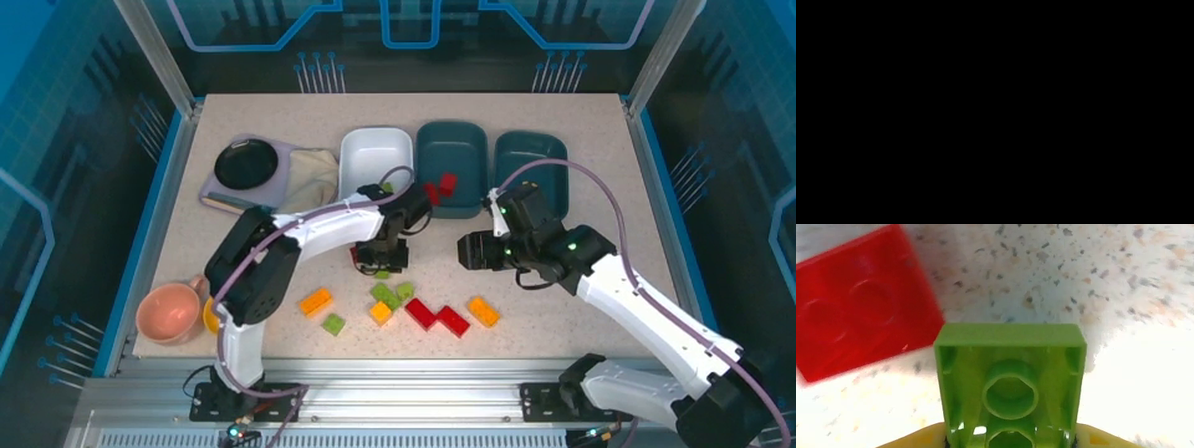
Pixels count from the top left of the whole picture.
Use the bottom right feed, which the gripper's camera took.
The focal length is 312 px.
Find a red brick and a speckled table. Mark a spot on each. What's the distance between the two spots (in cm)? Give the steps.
Red brick: at (848, 300), depth ≈ 8.2 cm
Speckled table: at (1135, 256), depth ≈ 9.3 cm
Offset across the image ≈ 8.2 cm
Depth offset = 9.3 - 8.2 = 1.1 cm
Straight-line distance = √(offset across the image² + depth offset²) = √(8.2² + 1.1²) = 8.3 cm
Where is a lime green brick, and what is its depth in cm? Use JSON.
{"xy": [1011, 368], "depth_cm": 7.1}
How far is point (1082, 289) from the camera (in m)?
0.098
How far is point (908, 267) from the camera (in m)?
0.080
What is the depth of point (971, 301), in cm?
10.1
